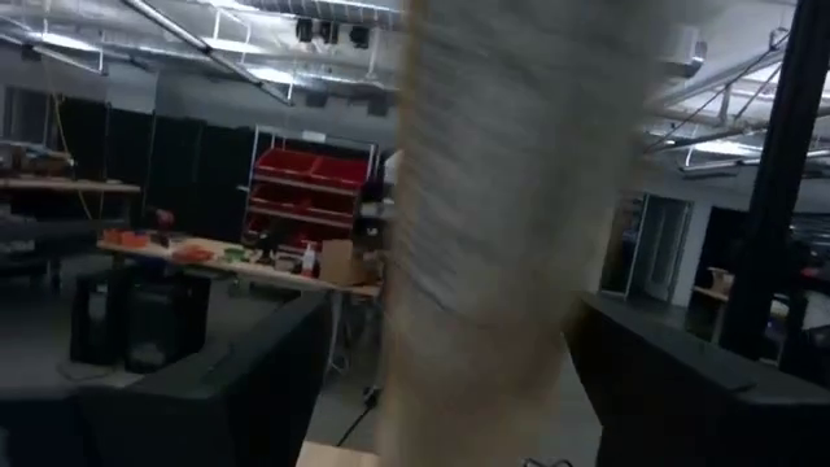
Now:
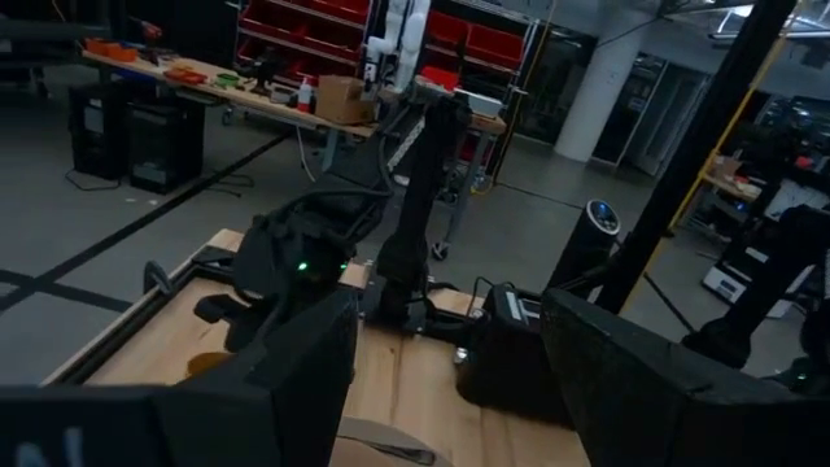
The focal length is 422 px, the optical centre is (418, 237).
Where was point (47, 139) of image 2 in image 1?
[48, 329]
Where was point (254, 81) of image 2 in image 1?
[260, 252]
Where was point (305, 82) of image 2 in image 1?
[309, 248]
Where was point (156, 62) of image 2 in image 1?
[166, 245]
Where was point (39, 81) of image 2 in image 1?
[54, 273]
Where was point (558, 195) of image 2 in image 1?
hidden
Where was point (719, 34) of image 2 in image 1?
[687, 167]
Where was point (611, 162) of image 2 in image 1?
[620, 293]
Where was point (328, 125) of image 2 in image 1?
[332, 287]
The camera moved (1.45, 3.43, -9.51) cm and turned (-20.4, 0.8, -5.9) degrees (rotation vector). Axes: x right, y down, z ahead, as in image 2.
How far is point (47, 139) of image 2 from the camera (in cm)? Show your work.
In image 1: (48, 329)
Lens distortion: small
Corrected for the turn = (48, 329) rotated by (20.4, -0.8, 5.9) degrees = (37, 138)
Parallax in x = 37 - 47 = -10 px
Pixels from centre = 37 - 418 = -381 px
Depth = (focal length * move right - pixels from centre * move ahead) / parallax = (422 * 1.45 - (-381) * (-9.51)) / (-10) = (611.9 - 3623.31) / (-10) = -3011.41 / (-10) = 301.1 cm
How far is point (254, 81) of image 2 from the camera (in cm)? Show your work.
In image 1: (260, 252)
Lens distortion: small
Corrected for the turn = (260, 252) rotated by (20.4, -0.8, 5.9) degrees = (251, 78)
Parallax in x = 251 - 254 = -3 px, too small to triangulate
Depth ≈ 316.9 cm
